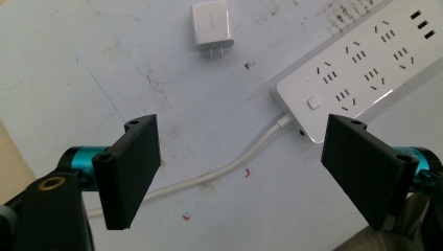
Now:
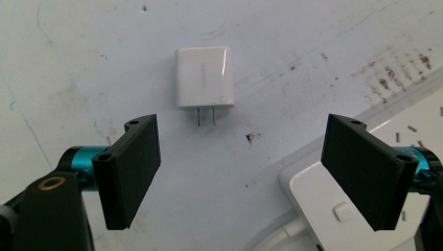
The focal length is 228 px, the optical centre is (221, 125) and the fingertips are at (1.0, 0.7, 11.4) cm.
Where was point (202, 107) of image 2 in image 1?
[212, 44]
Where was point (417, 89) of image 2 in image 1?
[364, 19]
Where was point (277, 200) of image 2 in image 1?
[270, 107]
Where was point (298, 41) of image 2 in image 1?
out of view
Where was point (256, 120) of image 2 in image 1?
[251, 53]
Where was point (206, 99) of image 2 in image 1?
[214, 37]
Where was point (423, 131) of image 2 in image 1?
[364, 44]
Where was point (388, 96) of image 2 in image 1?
[343, 27]
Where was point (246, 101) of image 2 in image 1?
[242, 41]
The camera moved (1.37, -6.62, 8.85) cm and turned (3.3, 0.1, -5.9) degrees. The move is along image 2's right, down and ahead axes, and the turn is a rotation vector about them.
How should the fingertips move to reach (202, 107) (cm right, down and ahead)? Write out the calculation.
Match in image 1: (212, 44)
Lens distortion: small
With the camera's turn undone = (212, 44) rotated by (-3.3, -0.1, 5.9) degrees = (219, 58)
Parallax in y = 58 - 107 = -49 px
Pixels from centre = 58 - 125 = -67 px
Depth = (focal length * move down - pixels from centre * move ahead) / parallax = (228 * (-6.62) - (-67) * 8.85) / (-49) = (-1509.36 - (-592.95)) / (-49) = -916.41 / (-49) = 18.7 cm
Right of the camera = (x - centre x) * depth / focal length = (202 - 221) * 18.7 / 228 = -1.6 cm
Down from the camera = (y - centre y) * depth / focal length = (107 - 125) * 18.7 / 228 = -1.5 cm
Offset = (right, down, depth) - fingertips = (-1.6, -1.5, 18.7) - (1.0, 0.7, 11.4) = (-2.6, -2.2, 7.3) cm
Between the fingers? no
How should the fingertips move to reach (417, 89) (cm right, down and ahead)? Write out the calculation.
Match in image 1: (364, 19)
Lens distortion: small
With the camera's turn undone = (364, 19) rotated by (-3.3, -0.1, 5.9) degrees = (369, 49)
Parallax in x = 369 - 417 = -48 px
Pixels from centre = 369 - 221 = 148 px
Depth = (focal length * move right - pixels from centre * move ahead) / parallax = (228 * 1.37 - 148 * 8.85) / (-48) = (312.36 - 1309.8) / (-48) = -997.44 / (-48) = 20.8 cm
Right of the camera ~ 18.1 cm
Down from the camera ~ -3.3 cm
Offset = (right, down, depth) - fingertips = (18.1, -3.3, 20.8) - (1.0, 0.7, 11.4) = (17.1, -4.0, 9.4) cm
Between the fingers? no
